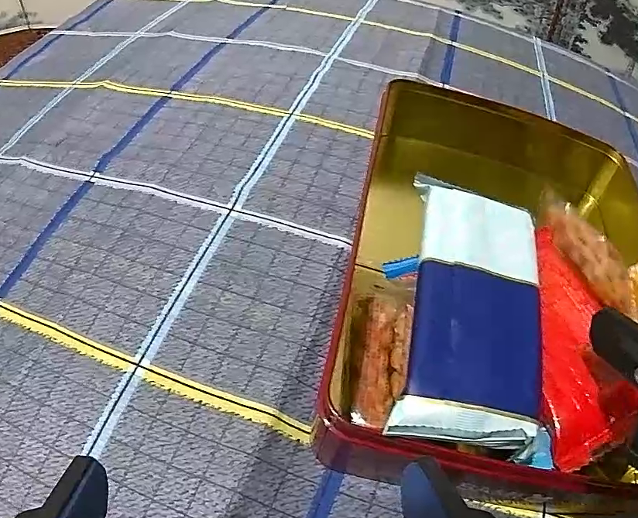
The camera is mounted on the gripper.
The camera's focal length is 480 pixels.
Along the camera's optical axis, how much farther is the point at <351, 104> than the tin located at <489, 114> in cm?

6.0 cm

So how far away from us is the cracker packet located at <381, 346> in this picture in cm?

20.6 cm

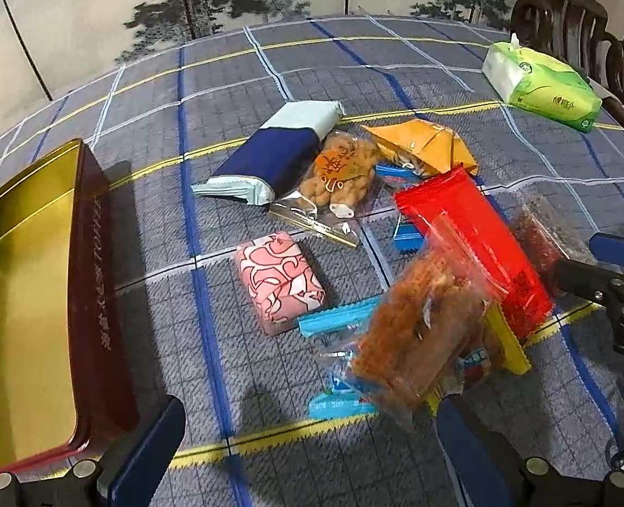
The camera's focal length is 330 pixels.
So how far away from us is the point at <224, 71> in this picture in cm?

34.8 cm

